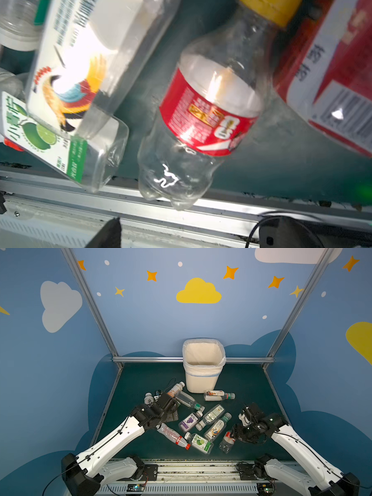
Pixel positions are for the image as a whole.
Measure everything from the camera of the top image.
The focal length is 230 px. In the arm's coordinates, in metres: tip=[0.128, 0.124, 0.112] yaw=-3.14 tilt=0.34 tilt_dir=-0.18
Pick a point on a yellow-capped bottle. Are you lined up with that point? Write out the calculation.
Yellow-capped bottle: pixel (206, 111)
Where the gripper would land: (219, 157)
Error right in the image ~ -0.007 m
Error up in the image ~ 0.031 m
Image right, in the arm's axes = (cos(yaw), sin(yaw)) = (cos(-3.14), sin(-3.14)) = (-1.000, -0.002)
Image up, in the arm's axes = (-sin(yaw), cos(yaw)) = (0.002, -1.000)
Move = error right * image right + error up * image up = -0.007 * (-1.000, -0.002) + 0.031 * (0.002, -1.000) = (0.007, -0.031) m
Target = tip + move = (0.128, 0.124) + (0.007, -0.031) = (0.135, 0.093) m
Distance to move = sqrt(0.007**2 + (-0.031)**2) = 0.032 m
Lined up (within 0.02 m)? 0.032 >= 0.02, so no
